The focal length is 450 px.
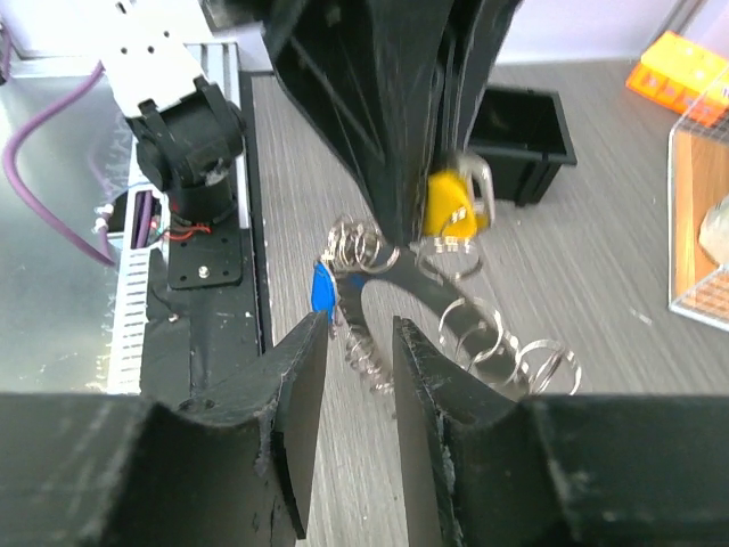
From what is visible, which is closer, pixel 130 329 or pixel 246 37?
pixel 130 329

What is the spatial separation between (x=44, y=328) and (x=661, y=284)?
61.6 cm

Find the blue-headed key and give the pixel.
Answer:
(325, 287)

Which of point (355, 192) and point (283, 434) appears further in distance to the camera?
point (355, 192)

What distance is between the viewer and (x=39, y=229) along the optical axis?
45.4cm

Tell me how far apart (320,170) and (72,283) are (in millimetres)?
283

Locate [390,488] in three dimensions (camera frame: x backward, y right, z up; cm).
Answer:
(-35.3, 1.9, -17.1)

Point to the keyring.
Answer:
(501, 342)

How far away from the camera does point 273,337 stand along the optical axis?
16.29 inches

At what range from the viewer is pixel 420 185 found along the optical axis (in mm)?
143

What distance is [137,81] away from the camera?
33.0 centimetres

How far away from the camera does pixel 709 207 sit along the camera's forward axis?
529 millimetres

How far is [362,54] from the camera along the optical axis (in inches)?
5.01

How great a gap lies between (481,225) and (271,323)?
0.32m

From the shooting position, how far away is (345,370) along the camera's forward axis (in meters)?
0.40

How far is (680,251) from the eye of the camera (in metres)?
0.49

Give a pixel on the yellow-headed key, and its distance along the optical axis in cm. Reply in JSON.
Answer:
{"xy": [447, 203], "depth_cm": 14.1}

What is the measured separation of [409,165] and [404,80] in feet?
0.09

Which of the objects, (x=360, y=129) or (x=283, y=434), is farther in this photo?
(x=360, y=129)

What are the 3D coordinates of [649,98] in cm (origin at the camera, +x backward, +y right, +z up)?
(-65.4, 42.1, 25.9)
